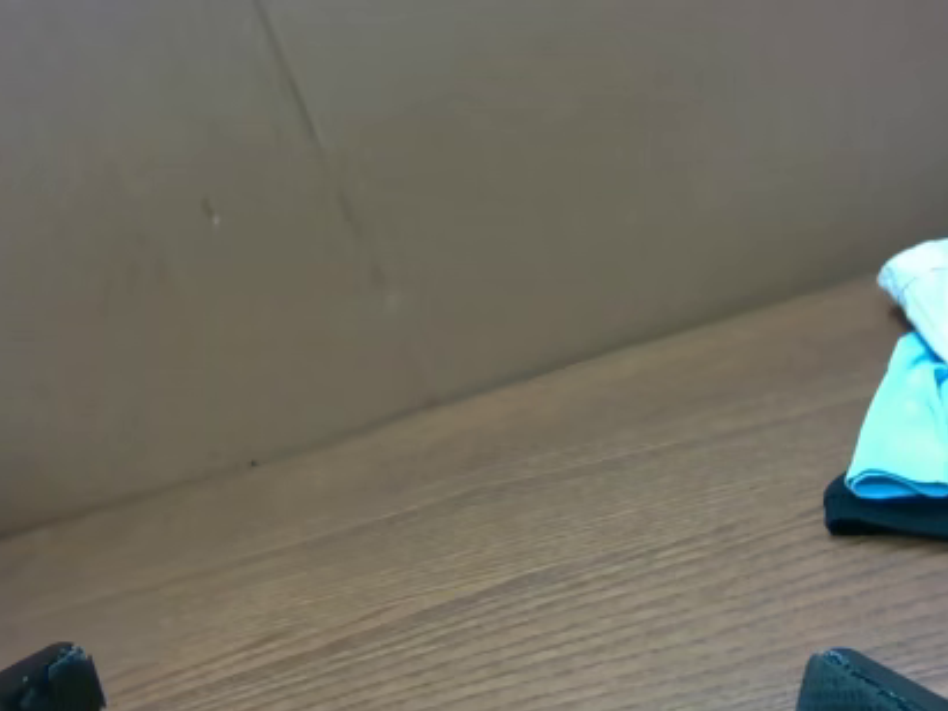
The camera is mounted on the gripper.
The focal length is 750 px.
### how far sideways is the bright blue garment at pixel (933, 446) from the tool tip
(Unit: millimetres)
216 mm right to line up with the bright blue garment at pixel (933, 446).

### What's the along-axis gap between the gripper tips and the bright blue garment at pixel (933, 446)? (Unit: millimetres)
The bright blue garment at pixel (933, 446): 227 mm.

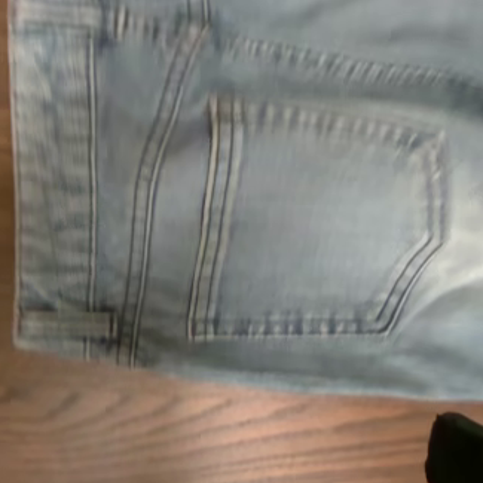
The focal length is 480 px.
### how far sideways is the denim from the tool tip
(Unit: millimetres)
79 mm right to line up with the denim.

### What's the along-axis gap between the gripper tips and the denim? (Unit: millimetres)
The denim: 184 mm.

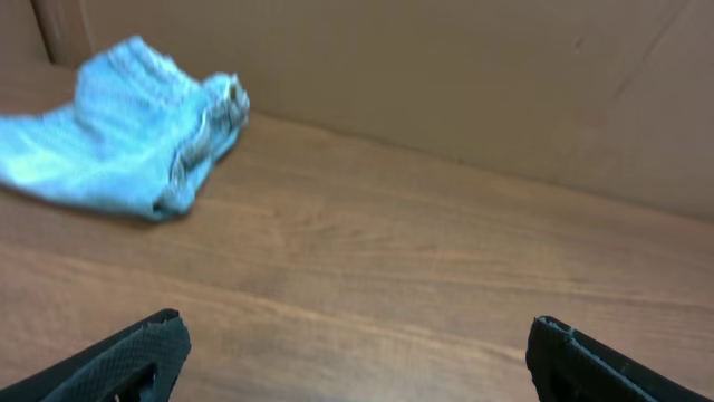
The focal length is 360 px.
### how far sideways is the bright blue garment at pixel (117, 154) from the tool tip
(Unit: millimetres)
246 mm left to line up with the bright blue garment.

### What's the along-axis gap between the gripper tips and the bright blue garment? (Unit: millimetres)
The bright blue garment: 280 mm.

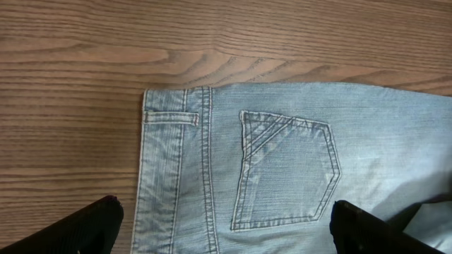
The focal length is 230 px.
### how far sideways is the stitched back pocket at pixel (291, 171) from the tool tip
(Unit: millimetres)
76 mm right to line up with the stitched back pocket at pixel (291, 171).

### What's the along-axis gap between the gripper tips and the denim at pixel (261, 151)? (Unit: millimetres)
The denim at pixel (261, 151): 151 mm.

